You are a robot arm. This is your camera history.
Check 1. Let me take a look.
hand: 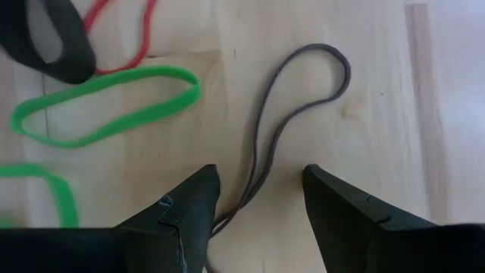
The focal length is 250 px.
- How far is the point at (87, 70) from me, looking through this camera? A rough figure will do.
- 99 mm.
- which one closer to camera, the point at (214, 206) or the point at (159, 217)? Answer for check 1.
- The point at (159, 217) is closer to the camera.
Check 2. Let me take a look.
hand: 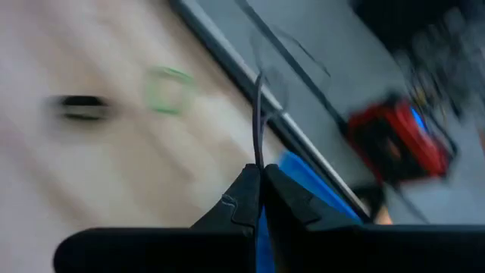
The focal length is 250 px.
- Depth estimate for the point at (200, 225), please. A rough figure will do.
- Roughly 59 mm.
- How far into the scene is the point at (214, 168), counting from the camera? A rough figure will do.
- 291 mm, roughly.
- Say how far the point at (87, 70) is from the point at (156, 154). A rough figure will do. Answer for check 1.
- Just about 44 mm.
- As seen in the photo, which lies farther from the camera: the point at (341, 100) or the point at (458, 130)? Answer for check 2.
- That's the point at (458, 130).
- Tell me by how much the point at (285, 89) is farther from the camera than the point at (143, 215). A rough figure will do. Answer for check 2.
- The point at (285, 89) is farther by 1288 mm.
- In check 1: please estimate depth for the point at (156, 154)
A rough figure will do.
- Close to 107 mm.
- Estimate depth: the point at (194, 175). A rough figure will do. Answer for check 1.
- That's 91 mm.
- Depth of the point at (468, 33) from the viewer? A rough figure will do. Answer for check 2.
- It's roughly 2045 mm from the lens.
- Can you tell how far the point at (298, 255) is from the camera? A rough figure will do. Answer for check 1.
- Maybe 110 mm.
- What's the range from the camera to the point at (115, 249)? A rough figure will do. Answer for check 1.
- I'd estimate 34 mm.
